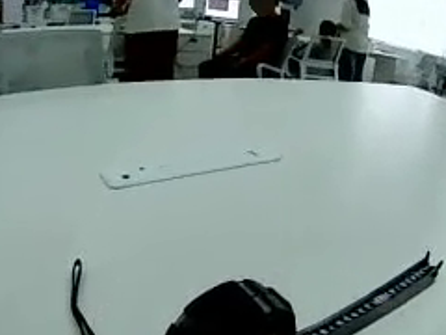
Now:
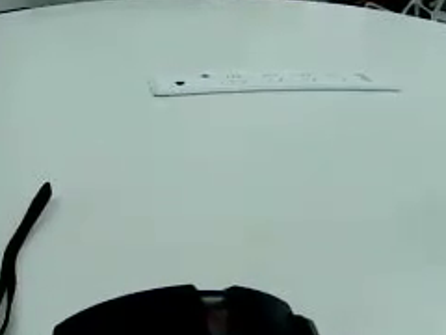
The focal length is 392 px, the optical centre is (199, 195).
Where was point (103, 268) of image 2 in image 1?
[139, 305]
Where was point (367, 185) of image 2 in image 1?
[274, 232]
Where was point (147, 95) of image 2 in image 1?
[104, 189]
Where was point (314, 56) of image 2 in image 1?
[214, 139]
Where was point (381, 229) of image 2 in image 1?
[290, 257]
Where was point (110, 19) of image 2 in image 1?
[37, 115]
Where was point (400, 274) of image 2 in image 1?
[307, 280]
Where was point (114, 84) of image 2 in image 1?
[76, 180]
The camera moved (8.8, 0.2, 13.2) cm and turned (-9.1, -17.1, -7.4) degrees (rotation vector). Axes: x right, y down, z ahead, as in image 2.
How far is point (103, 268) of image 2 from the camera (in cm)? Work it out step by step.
Same point in image 1: (139, 305)
Lens distortion: small
Corrected for the turn = (139, 305) rotated by (9.1, 17.1, 7.4) degrees = (248, 239)
Disparity in x = 248 − 103 = 145 px
Pixels from centre = 248 − 199 = 49 px
Depth = (focal length × move right − pixels from centre × move ahead) / disparity = (392 × 8.8 − 49 × 13.2) / 145 = (3449.6 − 646.8) / 145 = 2802.8 / 145 = 19.3 cm
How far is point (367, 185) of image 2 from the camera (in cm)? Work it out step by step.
Same point in image 1: (274, 232)
Lens distortion: too large to triangulate
Estimated depth ≈ 26.2 cm
